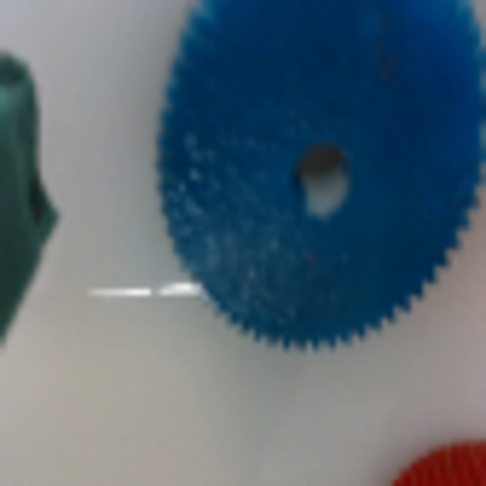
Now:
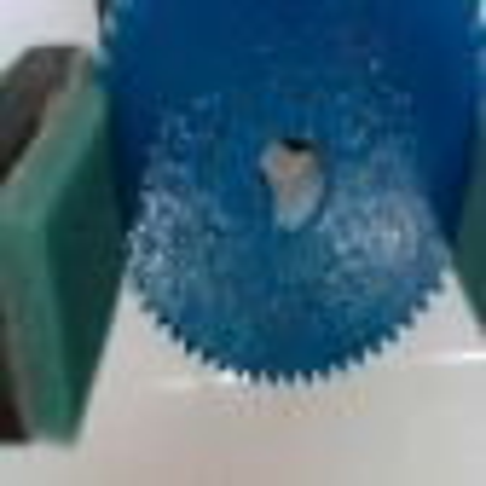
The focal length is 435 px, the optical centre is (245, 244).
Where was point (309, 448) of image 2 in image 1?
out of view
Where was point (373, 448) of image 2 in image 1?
out of view
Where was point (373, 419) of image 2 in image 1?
out of view
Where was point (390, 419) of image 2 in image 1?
out of view
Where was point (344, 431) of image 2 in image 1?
out of view
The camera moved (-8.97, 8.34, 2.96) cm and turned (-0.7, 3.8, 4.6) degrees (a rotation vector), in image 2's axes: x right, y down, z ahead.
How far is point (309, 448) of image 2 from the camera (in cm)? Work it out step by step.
Match in image 1: out of view, so can't triangulate
Depth ≈ 36.3 cm
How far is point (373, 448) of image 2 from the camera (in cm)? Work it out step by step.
Match in image 1: out of view, so can't triangulate
Depth ≈ 35.9 cm
